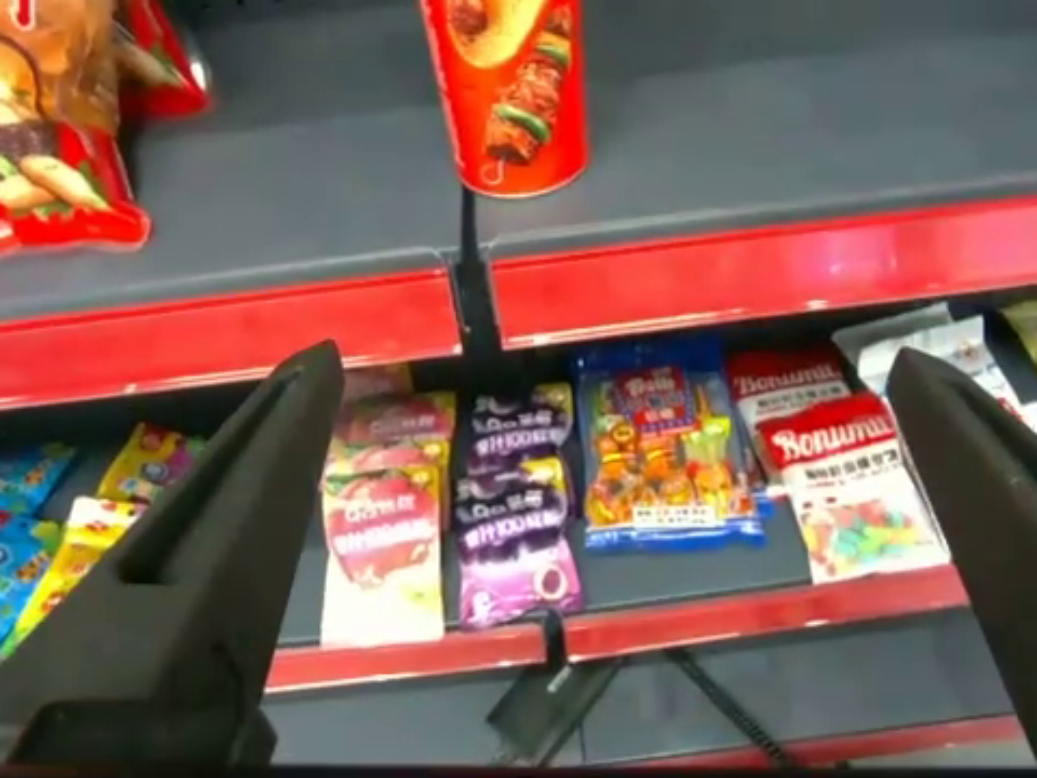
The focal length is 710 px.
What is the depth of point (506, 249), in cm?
30.7
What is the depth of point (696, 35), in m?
0.43
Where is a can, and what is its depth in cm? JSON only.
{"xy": [504, 42], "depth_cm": 28.2}
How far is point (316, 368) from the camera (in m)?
0.12
